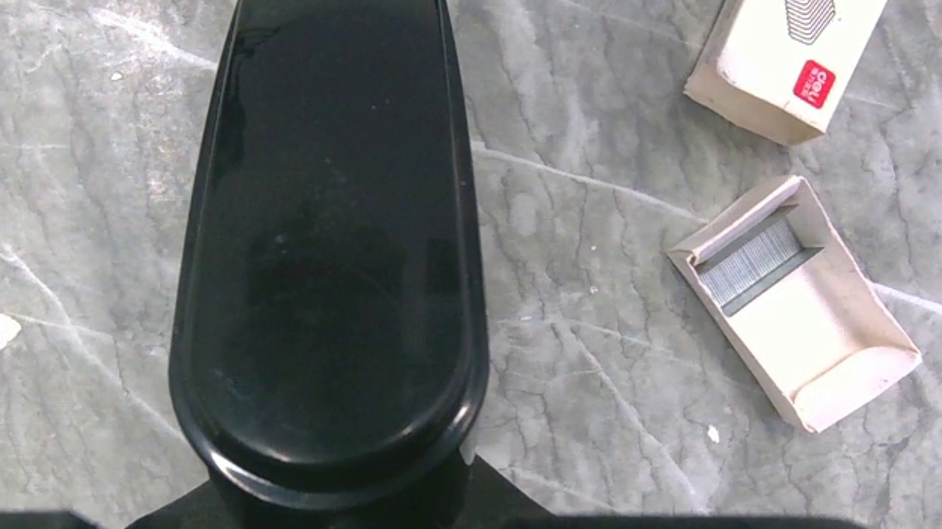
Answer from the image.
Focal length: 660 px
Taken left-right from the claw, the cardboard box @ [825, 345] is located 110 mm right.
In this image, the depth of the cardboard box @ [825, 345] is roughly 159 mm.
